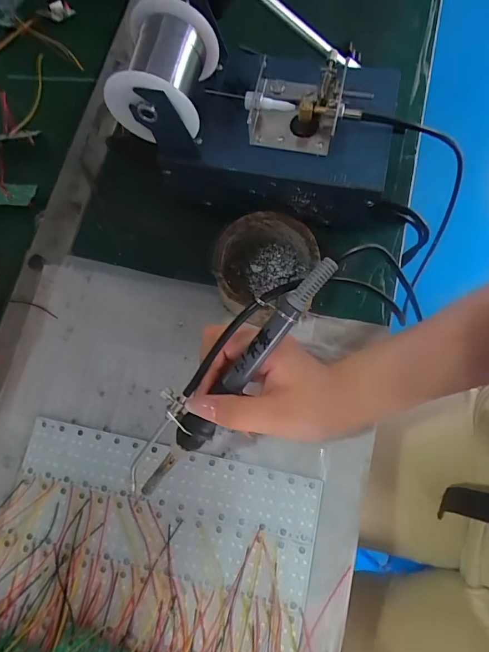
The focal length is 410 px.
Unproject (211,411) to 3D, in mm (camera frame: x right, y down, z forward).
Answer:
(-19, 50, 242)

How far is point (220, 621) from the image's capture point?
0.30 m

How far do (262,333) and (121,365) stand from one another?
0.17 m

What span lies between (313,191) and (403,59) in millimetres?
214

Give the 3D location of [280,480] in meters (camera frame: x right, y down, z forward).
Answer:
(0.028, 0.121, 0.321)

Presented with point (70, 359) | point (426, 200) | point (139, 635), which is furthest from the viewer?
point (426, 200)

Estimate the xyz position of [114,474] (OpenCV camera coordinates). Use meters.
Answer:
(-0.105, 0.119, 0.330)

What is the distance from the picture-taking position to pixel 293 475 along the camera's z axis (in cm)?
32.1

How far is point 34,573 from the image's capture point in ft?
1.03

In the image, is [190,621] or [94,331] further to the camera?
[94,331]

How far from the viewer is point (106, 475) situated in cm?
33.0

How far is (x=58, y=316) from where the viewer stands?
36.4 centimetres

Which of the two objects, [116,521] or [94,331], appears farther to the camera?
[94,331]

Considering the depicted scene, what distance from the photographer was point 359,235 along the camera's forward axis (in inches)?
14.67

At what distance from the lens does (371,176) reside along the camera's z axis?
11.98 inches

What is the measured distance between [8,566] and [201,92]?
0.40m

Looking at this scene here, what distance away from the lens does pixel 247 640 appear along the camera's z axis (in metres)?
0.30

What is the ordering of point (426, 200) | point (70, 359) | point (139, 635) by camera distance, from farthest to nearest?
point (426, 200) → point (70, 359) → point (139, 635)

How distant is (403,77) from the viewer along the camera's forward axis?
42.9 centimetres

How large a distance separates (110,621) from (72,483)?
0.10m

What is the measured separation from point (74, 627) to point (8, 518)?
0.312ft

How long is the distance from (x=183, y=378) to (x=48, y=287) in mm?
152

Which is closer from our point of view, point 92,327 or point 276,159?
point 276,159
